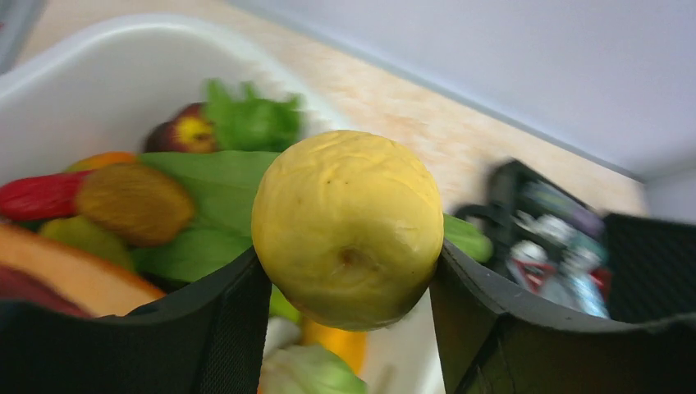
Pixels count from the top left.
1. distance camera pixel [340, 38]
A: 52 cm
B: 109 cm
A
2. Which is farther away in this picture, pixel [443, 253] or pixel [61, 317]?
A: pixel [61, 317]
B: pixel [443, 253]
B
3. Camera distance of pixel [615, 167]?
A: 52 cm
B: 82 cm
B
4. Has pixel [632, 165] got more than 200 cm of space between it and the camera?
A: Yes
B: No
B
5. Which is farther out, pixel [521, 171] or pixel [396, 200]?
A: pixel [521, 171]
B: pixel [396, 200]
A
